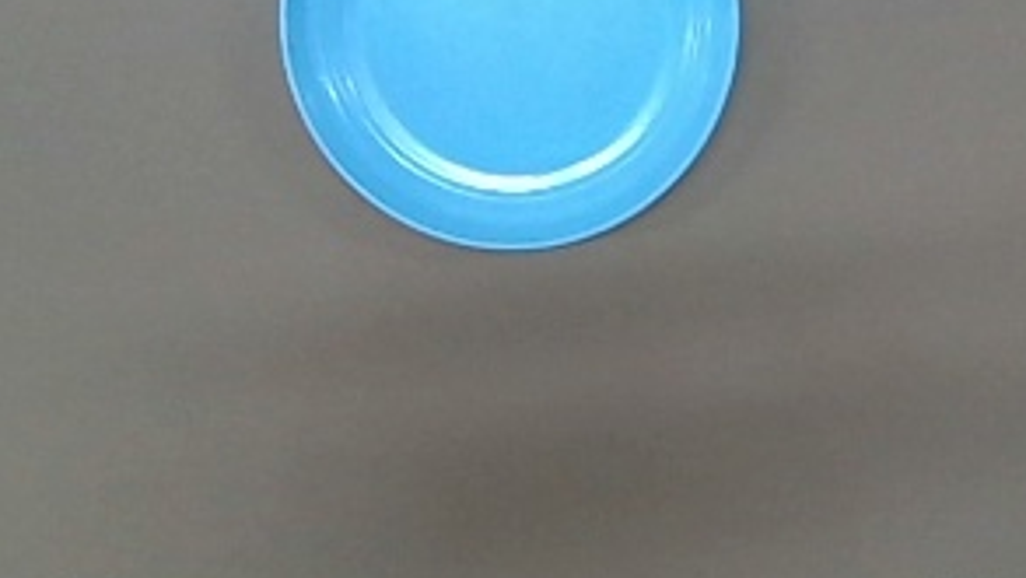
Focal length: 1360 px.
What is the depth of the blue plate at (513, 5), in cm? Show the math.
Real size ≈ 19.6 cm
Opposite edges: (281, 19), (737, 19)
Size in the image = 737 - 281 = 456 px
Depth = focal length · real size / size in the image = 1360 · 19.6 / 456 = 58.5 cm
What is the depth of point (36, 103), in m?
0.606
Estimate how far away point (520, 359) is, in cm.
62.2
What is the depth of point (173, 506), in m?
0.627
